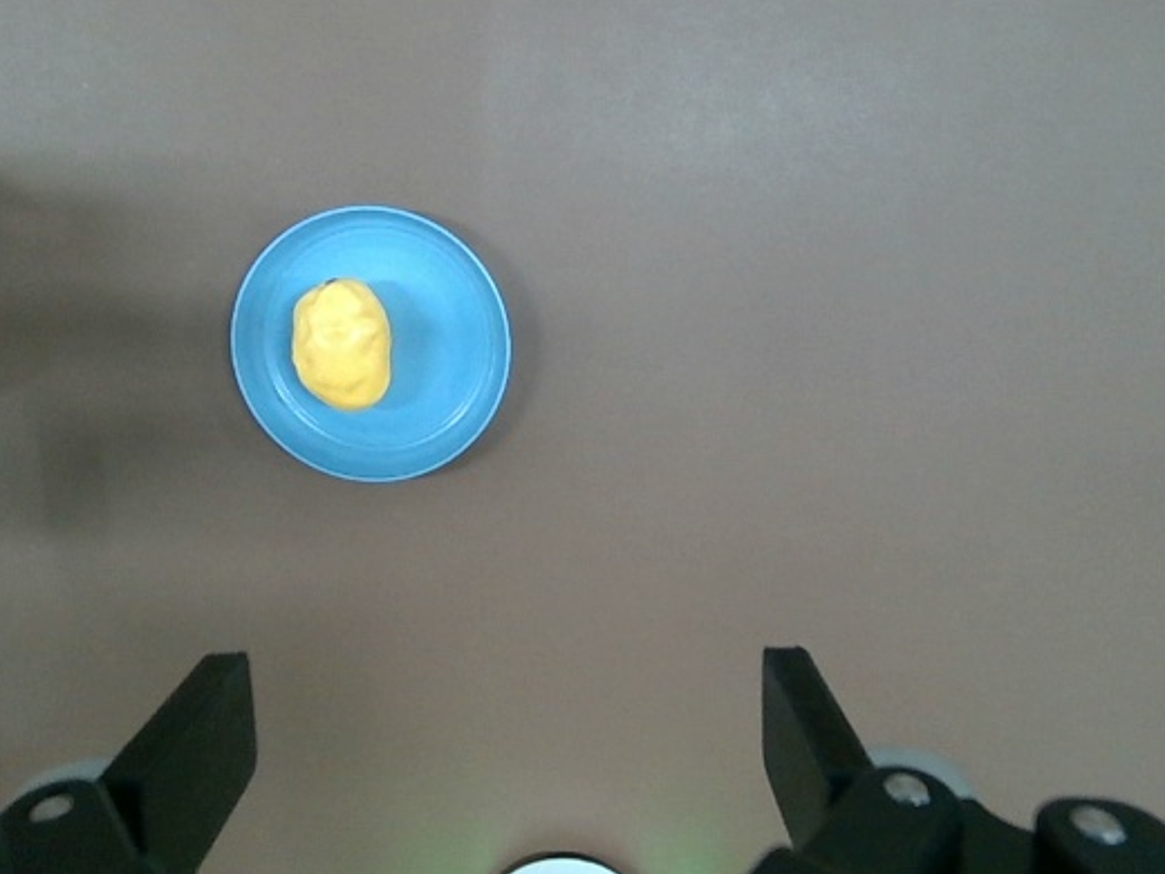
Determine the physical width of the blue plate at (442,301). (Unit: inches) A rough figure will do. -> Approx. 8 in
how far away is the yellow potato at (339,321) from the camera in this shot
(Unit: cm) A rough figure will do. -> Approx. 58 cm
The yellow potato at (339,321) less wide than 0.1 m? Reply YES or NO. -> YES
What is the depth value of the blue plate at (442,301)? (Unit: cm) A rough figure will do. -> Approx. 62 cm
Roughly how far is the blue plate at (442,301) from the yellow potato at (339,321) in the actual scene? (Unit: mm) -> Approx. 78 mm
